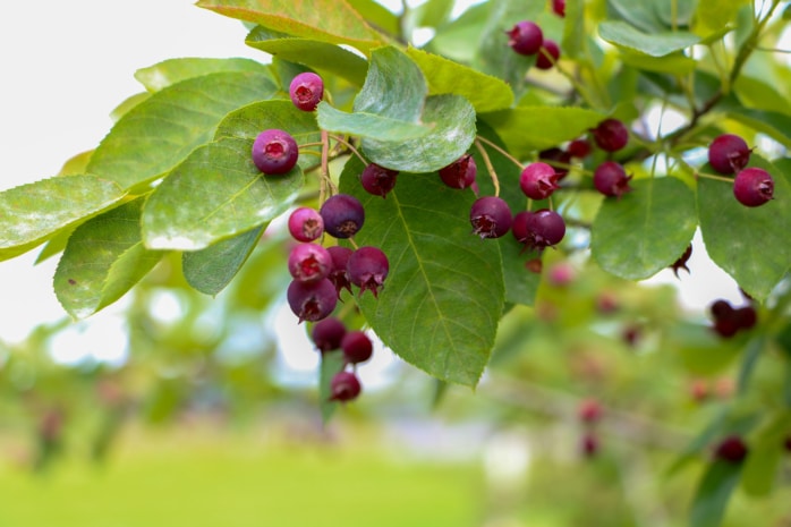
(1) How far does the serviceberry fruit at pixel column 367, row 269 lie from the point of view of this shot (cm)?
Solution: 25.9
(2) In the actual world, the serviceberry fruit at pixel column 367, row 269 is how far from the green leaf at pixel column 432, row 277 (cm)?
Solution: 2.5
(3) Which one's nearer, the spot at column 134, row 122 or the spot at column 266, row 146?
Solution: spot at column 266, row 146
(4) Is the green leaf at pixel column 432, row 277 in excess of 60 cm from the lens?
Solution: No.
(5) What distance separates the spot at column 712, row 198 from the camera (cm)?
Solution: 30.2
(6) What's the depth of the spot at column 516, row 73 in this frame (cm)?
Solution: 32.8
(7) Kindly provide the distance between the spot at column 134, row 122 and the spot at column 516, row 73. In cm, please.
Solution: 9.9
